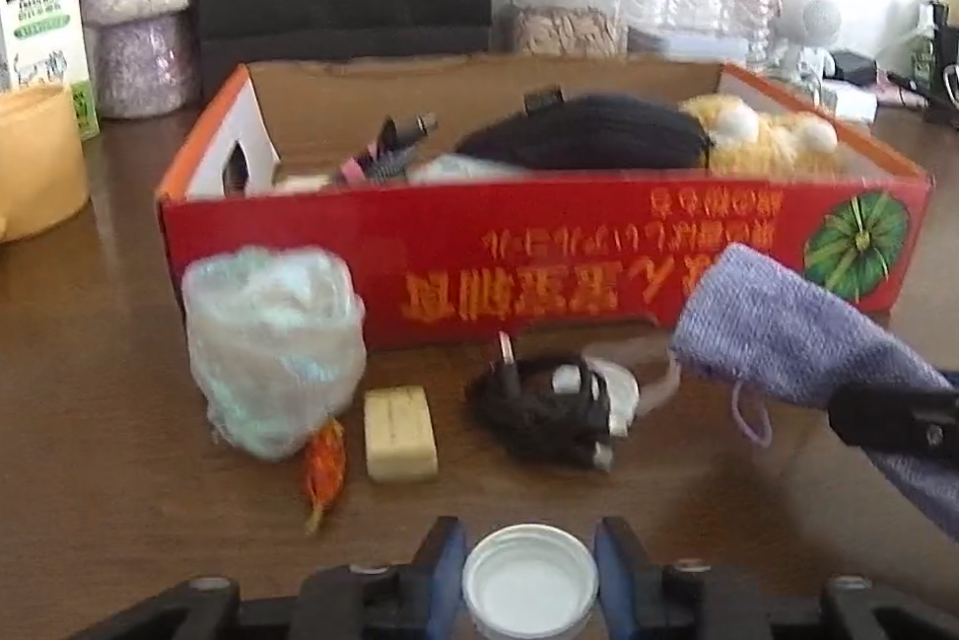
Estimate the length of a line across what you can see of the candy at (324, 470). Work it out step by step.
Actual size ≈ 2.9 cm
Edge pixels: (324, 426), (324, 520)
Size in pixels = 520 - 426 = 94 px
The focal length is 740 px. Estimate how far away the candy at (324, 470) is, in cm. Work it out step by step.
Depth = focal length · actual size / size in pixels = 740 · 2.9 / 94 = 22.8 cm
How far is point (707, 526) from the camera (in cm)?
22.0
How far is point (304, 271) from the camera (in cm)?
22.1
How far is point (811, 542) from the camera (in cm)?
21.4
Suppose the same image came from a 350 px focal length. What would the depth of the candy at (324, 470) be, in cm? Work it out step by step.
Depth = focal length · actual size / size in pixels = 350 · 2.9 / 94 = 10.8 cm
